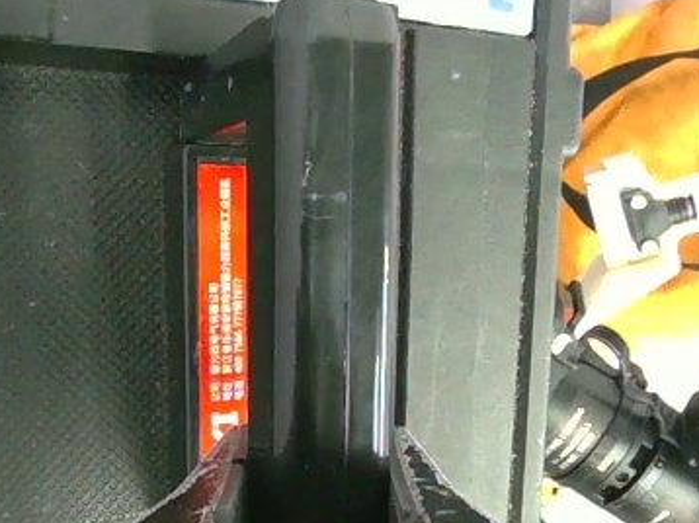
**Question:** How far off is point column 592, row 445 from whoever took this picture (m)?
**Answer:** 0.329 m

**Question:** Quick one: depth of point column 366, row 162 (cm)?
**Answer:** 11.3 cm

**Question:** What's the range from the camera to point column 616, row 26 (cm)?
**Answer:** 66.5 cm

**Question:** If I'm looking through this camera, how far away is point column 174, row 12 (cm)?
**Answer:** 17.5 cm

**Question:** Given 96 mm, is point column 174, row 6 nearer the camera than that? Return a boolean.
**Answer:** False

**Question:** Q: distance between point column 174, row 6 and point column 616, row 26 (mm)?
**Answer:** 572 mm

